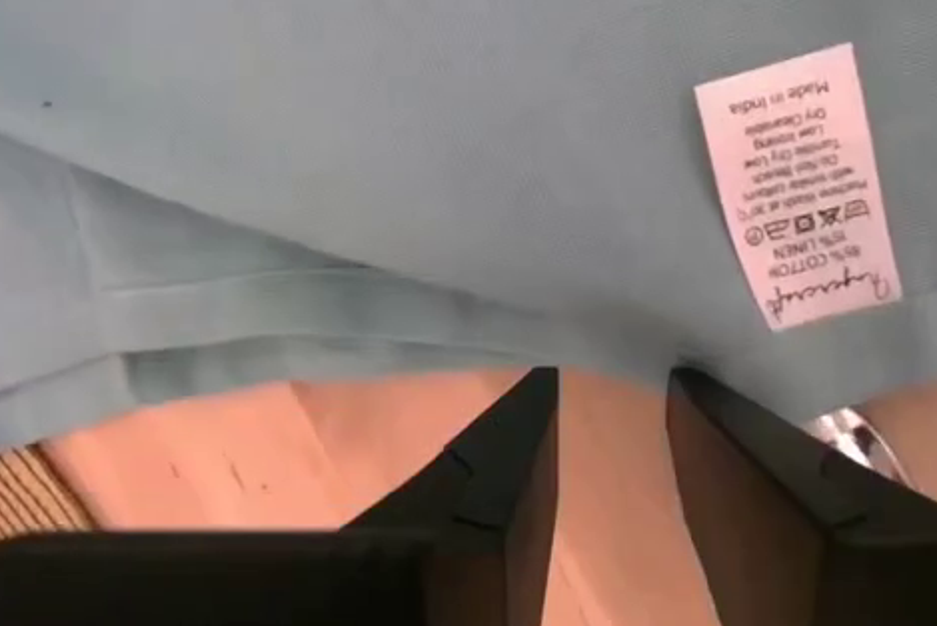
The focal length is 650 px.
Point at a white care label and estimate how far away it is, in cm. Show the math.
Location: (800, 187)
Edges: (772, 64), (830, 317)
Apparent size = √((830 - 772)² + (317 - 64)²) = 260 px
Physical size ≈ 4.1 cm
Distance from the camera = focal length · physical size / apparent size = 650 · 4.1 / 260 = 10.2 cm
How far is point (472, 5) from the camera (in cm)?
11.0
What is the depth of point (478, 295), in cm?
12.1
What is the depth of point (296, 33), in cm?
11.8
